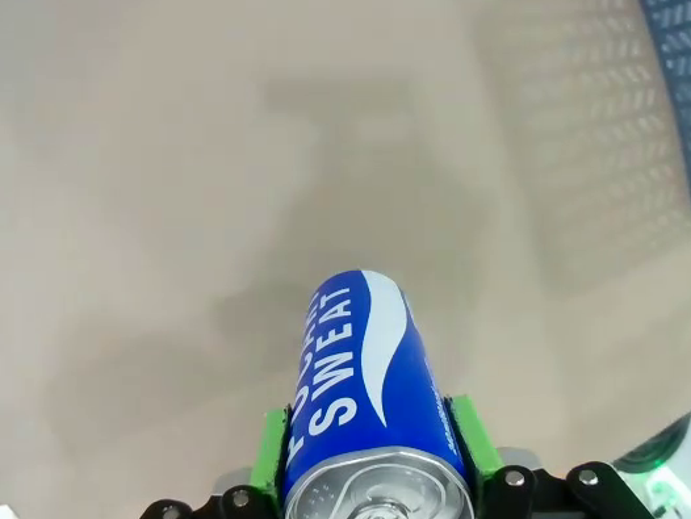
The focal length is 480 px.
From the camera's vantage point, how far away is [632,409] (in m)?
0.309

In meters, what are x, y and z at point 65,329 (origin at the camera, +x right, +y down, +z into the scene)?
(-0.167, 0.040, 0.249)

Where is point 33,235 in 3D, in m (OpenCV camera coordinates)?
(-0.181, -0.015, 0.236)

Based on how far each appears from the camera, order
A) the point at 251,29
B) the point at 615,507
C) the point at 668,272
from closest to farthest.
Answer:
the point at 615,507, the point at 251,29, the point at 668,272

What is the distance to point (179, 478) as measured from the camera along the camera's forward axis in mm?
277

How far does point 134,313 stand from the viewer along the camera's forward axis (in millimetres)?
252

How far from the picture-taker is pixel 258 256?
0.836 feet

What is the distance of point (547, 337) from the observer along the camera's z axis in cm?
28.6

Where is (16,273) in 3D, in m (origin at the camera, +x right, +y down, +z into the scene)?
(-0.197, 0.007, 0.239)

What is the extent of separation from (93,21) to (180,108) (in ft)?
0.251

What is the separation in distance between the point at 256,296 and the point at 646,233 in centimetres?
25.7

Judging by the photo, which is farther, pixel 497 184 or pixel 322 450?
pixel 497 184

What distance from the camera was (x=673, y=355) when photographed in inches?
11.99

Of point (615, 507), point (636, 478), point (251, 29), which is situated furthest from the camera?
point (636, 478)

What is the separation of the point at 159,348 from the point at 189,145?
0.381 ft

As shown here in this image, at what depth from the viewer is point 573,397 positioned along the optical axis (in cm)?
29.9

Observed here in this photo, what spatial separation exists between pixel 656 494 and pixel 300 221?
22.84 inches

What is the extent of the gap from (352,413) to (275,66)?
0.626 feet

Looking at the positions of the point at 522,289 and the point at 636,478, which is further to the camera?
the point at 636,478

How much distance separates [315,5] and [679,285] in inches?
12.21

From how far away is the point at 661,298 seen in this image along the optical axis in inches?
11.50

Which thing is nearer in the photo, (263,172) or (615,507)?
(615,507)

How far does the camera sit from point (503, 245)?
26.9 cm
